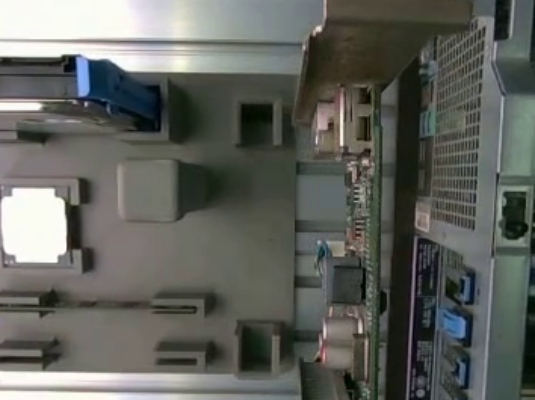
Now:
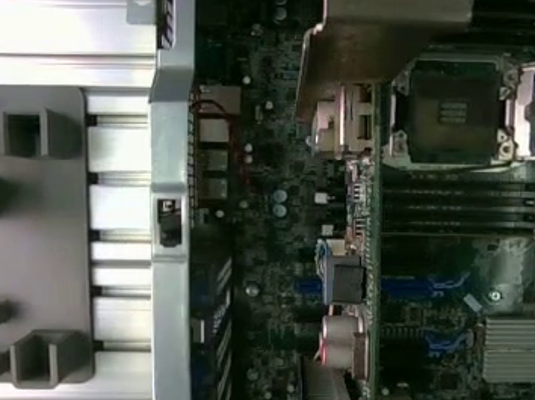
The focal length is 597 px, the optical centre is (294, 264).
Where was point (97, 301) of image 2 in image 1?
[298, 291]
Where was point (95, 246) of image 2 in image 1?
[299, 237]
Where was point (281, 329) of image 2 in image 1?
hidden
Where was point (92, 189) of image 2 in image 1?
[298, 180]
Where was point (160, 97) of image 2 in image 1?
[512, 90]
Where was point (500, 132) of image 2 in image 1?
out of view
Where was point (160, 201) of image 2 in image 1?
[506, 194]
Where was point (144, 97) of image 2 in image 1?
hidden
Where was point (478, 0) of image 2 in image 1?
out of view
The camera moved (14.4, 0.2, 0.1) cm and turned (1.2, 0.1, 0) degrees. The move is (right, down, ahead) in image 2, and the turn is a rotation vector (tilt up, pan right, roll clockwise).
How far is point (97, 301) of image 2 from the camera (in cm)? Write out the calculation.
In image 1: (298, 291)
Lens distortion: small
Corrected for the turn = (298, 291) rotated by (-1.2, -0.1, 0) degrees = (297, 304)
Shift in x = 297 - 97 = 200 px
Pixels from centre = 297 - 294 = 3 px
Depth = (focal length × move right - pixels from centre × move ahead) / shift = (597 × 14.4 - 3 × 0.1) / 200 = (8596.8 - 0.3) / 200 = 8596.5 / 200 = 43.0 cm
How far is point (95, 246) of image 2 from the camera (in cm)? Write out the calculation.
In image 1: (299, 237)
Lens distortion: small
Corrected for the turn = (299, 237) rotated by (-1.2, -0.1, 0) degrees = (298, 250)
Shift in x = 298 - 95 = 203 px
Pixels from centre = 298 - 294 = 4 px
Depth = (focal length × move right - pixels from centre × move ahead) / shift = (597 × 14.4 - 4 × 0.1) / 203 = (8596.8 - 0.4) / 203 = 8596.4 / 203 = 42.3 cm
